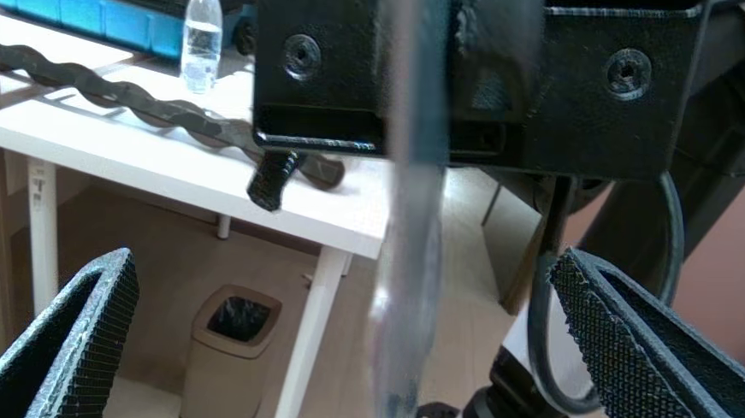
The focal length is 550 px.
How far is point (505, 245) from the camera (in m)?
2.396
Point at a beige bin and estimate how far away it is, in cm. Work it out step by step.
Pixel: (225, 367)
Edge pixels: (189, 353), (265, 370)
Span in the image = √((265 - 189)² + (370 - 353)²) = 78 px
Real span ≈ 16.8 cm
Distance from the camera = focal length × real span / span in the image = 550 × 16.8 / 78 = 118.5 cm
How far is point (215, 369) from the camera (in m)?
1.182
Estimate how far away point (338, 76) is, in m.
0.142
